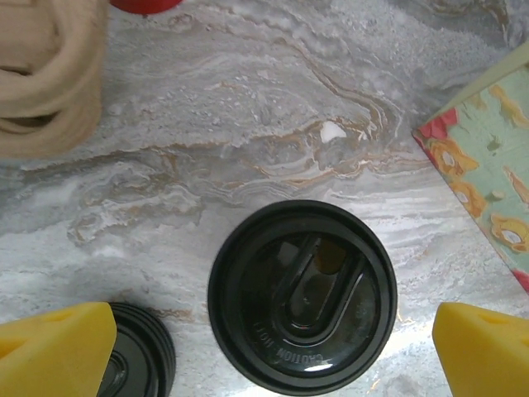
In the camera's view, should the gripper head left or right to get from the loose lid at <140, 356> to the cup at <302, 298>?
Right.
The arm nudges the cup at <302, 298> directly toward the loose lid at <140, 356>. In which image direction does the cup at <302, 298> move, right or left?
Left.
